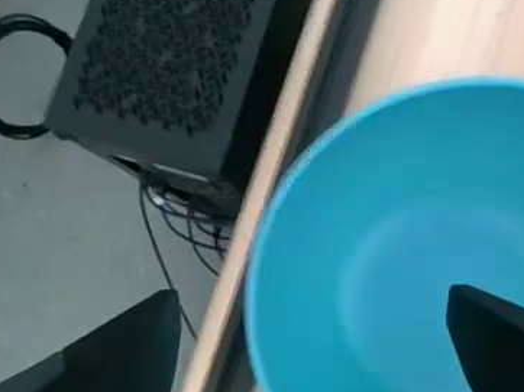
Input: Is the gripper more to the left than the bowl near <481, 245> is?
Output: yes
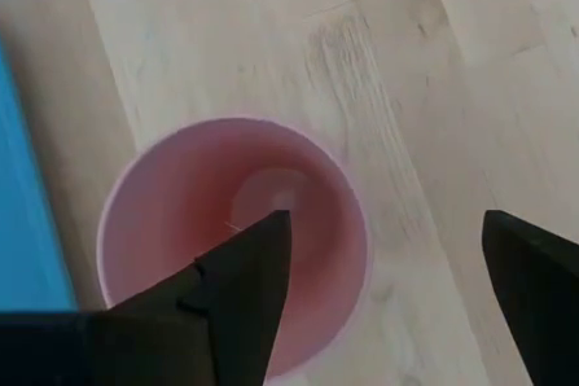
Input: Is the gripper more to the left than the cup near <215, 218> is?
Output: no
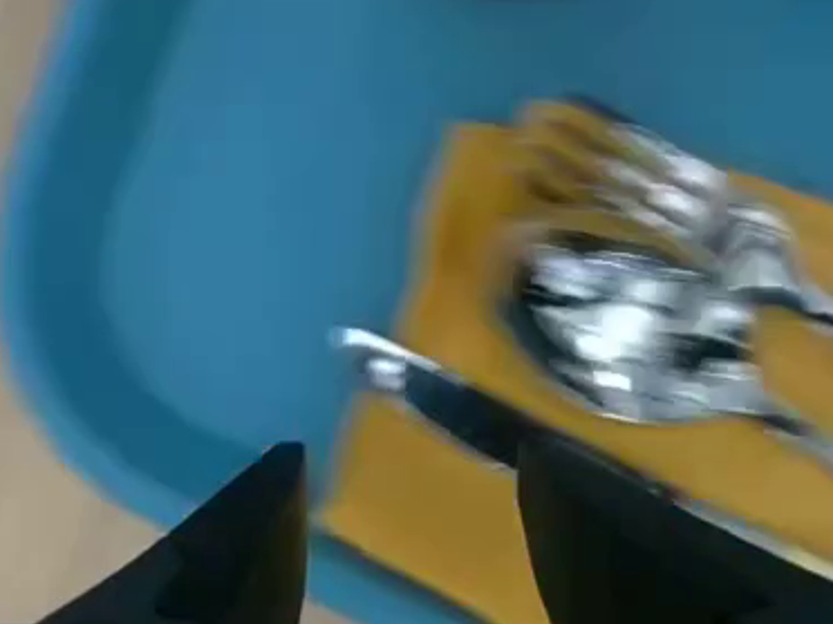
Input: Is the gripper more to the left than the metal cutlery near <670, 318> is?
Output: yes
